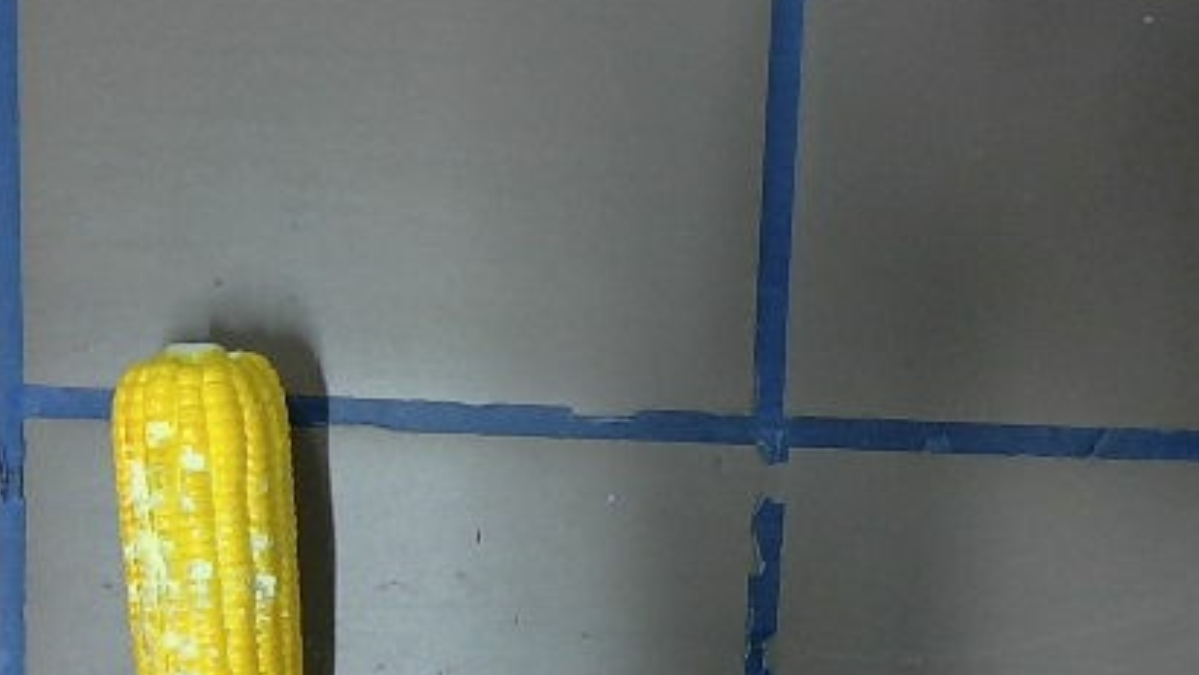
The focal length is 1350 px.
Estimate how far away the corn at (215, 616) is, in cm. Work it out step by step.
True span ≈ 4.8 cm
Edges: (128, 624), (299, 609)
Span in the image = √((299 − 128)² + (624 − 609)²) = 172 px
Distance from the camera = focal length × true span ÷ span in the image = 1350 × 4.8 ÷ 172 = 37.7 cm
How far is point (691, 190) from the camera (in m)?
0.418
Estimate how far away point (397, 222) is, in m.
0.420
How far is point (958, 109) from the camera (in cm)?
41.5
